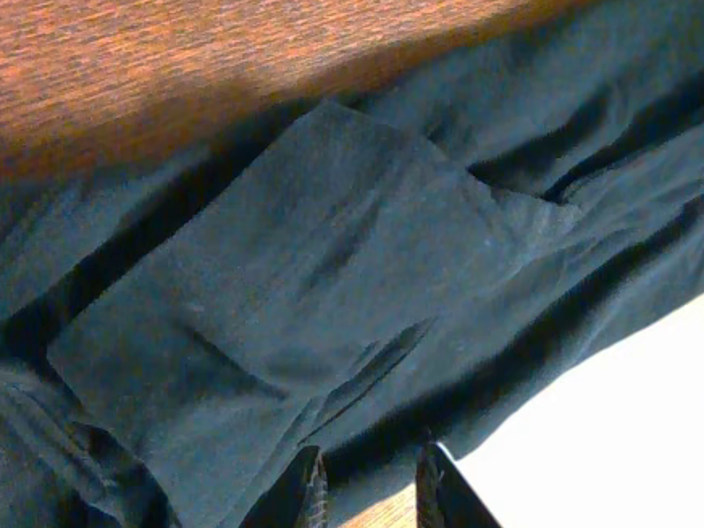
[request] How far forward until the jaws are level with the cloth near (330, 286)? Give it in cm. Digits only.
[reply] 7.8
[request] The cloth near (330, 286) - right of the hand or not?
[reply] No
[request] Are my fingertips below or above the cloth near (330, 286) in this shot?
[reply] Below
